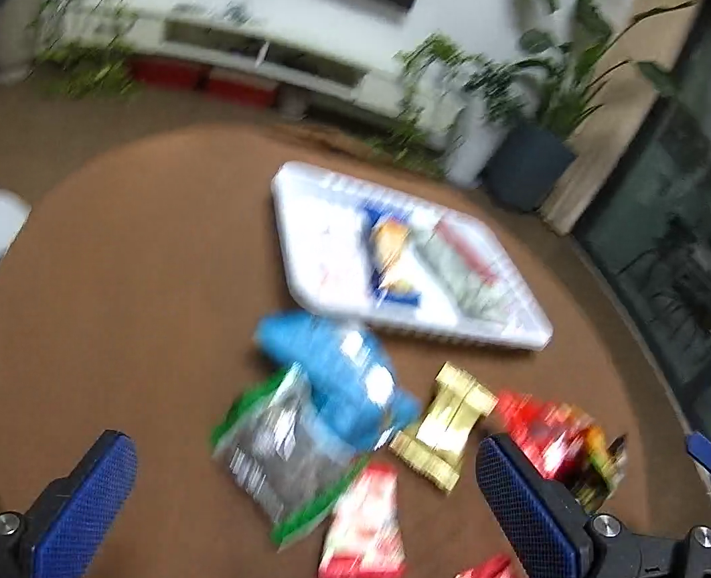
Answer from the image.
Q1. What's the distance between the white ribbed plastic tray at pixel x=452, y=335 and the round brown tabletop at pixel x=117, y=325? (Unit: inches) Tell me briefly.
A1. Estimated: 11.9 in.

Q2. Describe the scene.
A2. Several colourful wrapped packets lie on a round brown table, with a white tray holding a few more behind them. Two gripper fingers with blue pads reach in from the bottom of the view. Potted plants and a low white cabinet are in the background.

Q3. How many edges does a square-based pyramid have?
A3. A square-based pyramid has eight edges.

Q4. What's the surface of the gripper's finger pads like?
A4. The pads are blue with a fine, grid-like texture.

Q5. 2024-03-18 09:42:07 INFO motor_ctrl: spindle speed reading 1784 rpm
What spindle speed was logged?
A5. 1784 rpm

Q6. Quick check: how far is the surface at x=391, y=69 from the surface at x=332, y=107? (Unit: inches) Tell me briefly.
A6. Around 16.4 in, point to point.

